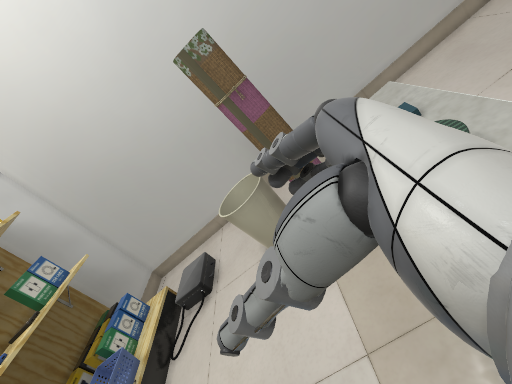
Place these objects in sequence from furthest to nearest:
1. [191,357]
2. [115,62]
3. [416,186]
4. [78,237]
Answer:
1. [78,237]
2. [115,62]
3. [191,357]
4. [416,186]

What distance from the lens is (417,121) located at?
82 mm

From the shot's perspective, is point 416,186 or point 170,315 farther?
point 170,315

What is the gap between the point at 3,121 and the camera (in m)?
1.532

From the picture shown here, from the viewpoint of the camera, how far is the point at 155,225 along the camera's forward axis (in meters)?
1.884

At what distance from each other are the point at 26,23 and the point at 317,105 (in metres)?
1.508

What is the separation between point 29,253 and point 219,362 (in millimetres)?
1205

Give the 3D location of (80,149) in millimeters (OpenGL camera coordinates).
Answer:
(-1025, 248, -1625)

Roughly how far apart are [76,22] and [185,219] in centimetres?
120.3

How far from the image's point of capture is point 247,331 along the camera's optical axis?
0.429 ft

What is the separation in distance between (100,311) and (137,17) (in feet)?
5.095

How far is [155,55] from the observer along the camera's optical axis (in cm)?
142.7

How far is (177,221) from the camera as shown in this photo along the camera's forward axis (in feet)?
6.164

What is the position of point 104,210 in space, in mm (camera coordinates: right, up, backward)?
(-987, -121, -1812)

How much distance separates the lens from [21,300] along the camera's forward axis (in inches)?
45.87

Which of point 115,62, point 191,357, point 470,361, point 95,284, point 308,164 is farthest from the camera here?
point 95,284

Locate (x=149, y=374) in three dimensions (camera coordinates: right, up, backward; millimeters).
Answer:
(-444, -760, -1158)

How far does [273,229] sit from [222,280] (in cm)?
44.9

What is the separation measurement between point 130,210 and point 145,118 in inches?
24.66

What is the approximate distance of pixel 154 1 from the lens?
1.325 metres

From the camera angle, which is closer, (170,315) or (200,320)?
(200,320)

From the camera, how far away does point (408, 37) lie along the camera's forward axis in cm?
145.1
